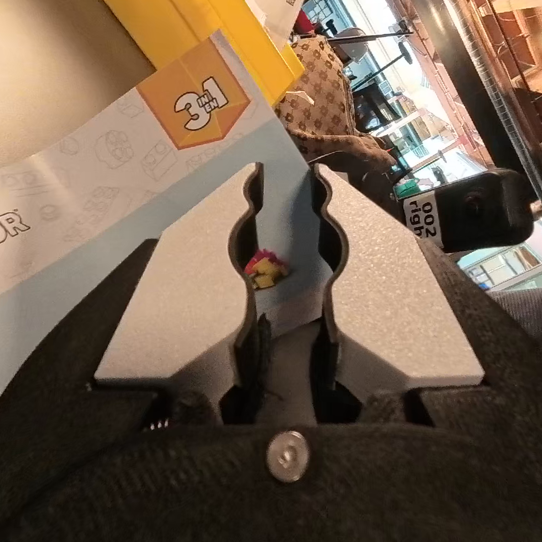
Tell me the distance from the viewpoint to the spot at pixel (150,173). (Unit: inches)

From the look of it, the spot at pixel (150,173) is 6.0 inches from the camera.

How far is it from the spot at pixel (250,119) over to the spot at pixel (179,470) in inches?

The straight-line distance between the spot at pixel (250,119) and the spot at pixel (179,470) is 4.8 inches.

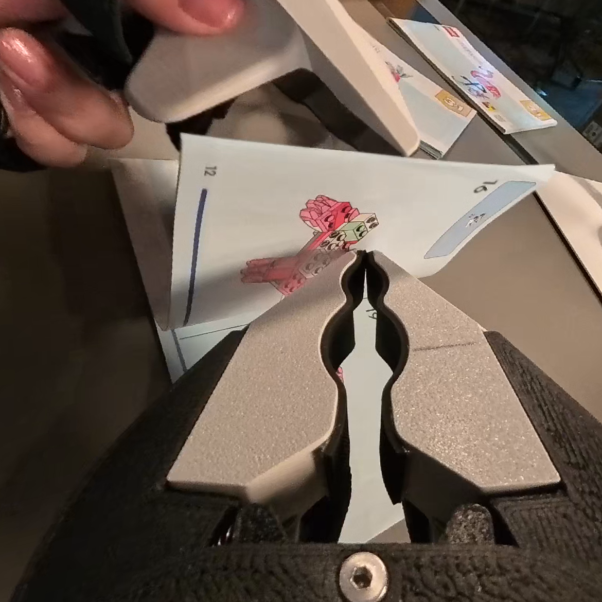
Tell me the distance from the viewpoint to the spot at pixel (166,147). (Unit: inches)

From the look of it, the spot at pixel (166,147) is 9.2 inches from the camera.

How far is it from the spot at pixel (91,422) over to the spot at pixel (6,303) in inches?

The straight-line distance between the spot at pixel (91,422) and the spot at pixel (6,303) is 2.1 inches.

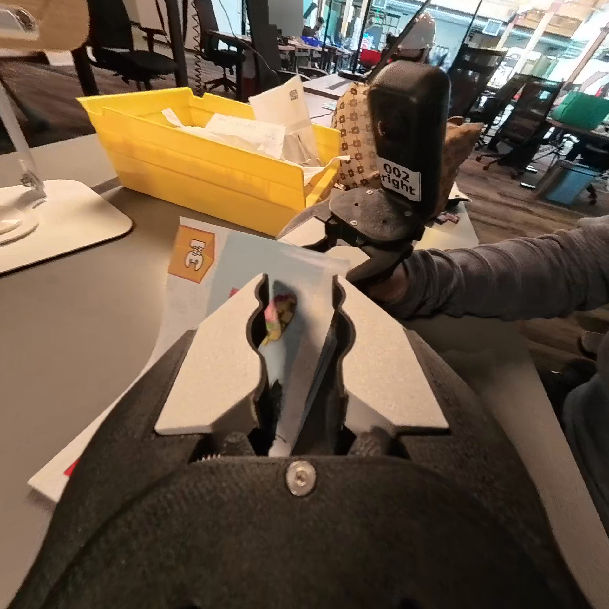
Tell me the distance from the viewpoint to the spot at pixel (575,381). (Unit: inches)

From the look of it, the spot at pixel (575,381) is 16.0 inches from the camera.

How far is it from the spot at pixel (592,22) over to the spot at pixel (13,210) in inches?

The straight-line distance between the spot at pixel (592,22) and the spot at pixel (13,210) is 299.1 inches.

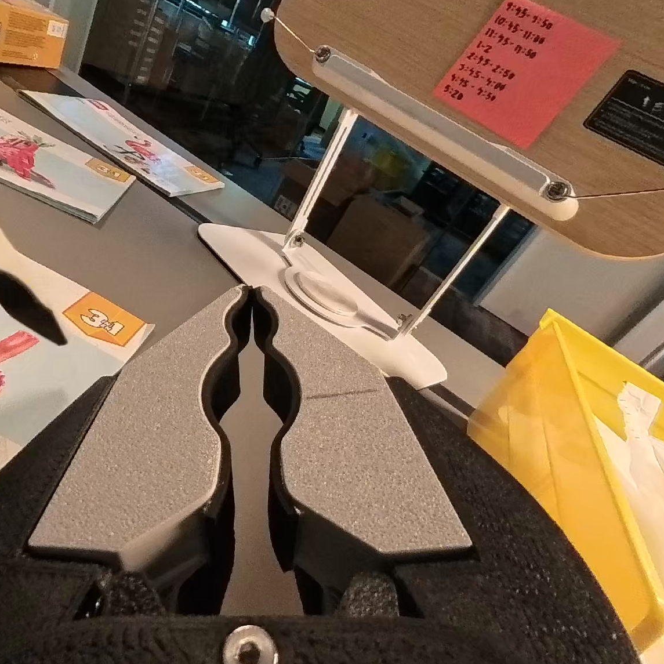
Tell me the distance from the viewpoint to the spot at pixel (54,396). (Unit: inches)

From the look of it, the spot at pixel (54,396) is 7.1 inches from the camera.

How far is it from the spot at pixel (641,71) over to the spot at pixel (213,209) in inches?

The straight-line distance between the spot at pixel (641,71) and the spot at pixel (213,209) is 13.4 inches.

